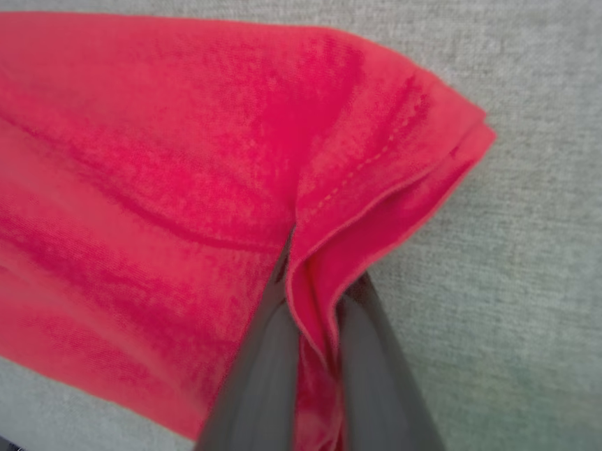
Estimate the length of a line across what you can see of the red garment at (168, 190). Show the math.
True size: about 13.7 cm
Edge pixels: (152, 420), (181, 18)
Size in pixels = sqrt((181 - 152)^2 + (420 - 18)^2) = 403 px
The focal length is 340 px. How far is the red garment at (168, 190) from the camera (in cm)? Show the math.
Distance = focal length * true size / size in pixels = 340 * 13.7 / 403 = 11.6 cm
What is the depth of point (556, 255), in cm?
8.1
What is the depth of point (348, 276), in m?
0.077
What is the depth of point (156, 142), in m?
0.109
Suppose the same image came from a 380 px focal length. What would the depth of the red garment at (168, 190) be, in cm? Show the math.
Distance = focal length * true size / size in pixels = 380 * 13.7 / 403 = 12.9 cm
